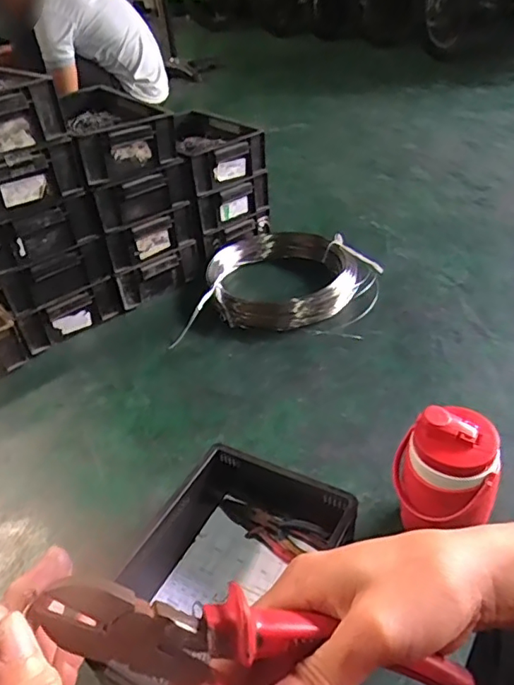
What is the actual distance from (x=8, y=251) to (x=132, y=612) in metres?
1.077

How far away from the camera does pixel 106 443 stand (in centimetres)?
106.5

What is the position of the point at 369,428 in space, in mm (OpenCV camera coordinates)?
(214, 163, 1027)

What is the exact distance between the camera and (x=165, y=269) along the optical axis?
4.638ft

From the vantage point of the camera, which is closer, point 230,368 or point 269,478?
point 269,478

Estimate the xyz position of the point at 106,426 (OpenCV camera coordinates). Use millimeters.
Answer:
(-304, 169, 1093)

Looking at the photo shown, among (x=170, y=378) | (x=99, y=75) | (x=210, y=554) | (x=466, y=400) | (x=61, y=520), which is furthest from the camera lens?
(x=99, y=75)

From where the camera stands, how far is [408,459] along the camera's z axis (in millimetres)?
752

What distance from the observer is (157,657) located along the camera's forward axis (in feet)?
0.671

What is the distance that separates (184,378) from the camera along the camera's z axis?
3.819 ft

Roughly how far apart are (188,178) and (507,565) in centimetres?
124.0

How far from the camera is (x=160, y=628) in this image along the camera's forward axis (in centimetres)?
20.5

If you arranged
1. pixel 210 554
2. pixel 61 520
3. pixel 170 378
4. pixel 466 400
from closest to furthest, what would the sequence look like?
pixel 210 554
pixel 61 520
pixel 466 400
pixel 170 378

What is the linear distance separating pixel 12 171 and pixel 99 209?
0.701 feet

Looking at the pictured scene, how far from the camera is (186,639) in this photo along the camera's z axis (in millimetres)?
207

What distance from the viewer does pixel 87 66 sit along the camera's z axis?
2011mm

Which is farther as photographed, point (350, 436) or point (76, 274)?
point (76, 274)

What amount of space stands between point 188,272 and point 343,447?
2.317ft

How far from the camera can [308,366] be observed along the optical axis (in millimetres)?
1179

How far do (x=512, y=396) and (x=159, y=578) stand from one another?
0.721 metres

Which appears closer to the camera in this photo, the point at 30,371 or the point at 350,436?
the point at 350,436

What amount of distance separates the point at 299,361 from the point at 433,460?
20.71 inches

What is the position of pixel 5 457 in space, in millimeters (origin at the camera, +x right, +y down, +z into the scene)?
(-486, 222, 1043)
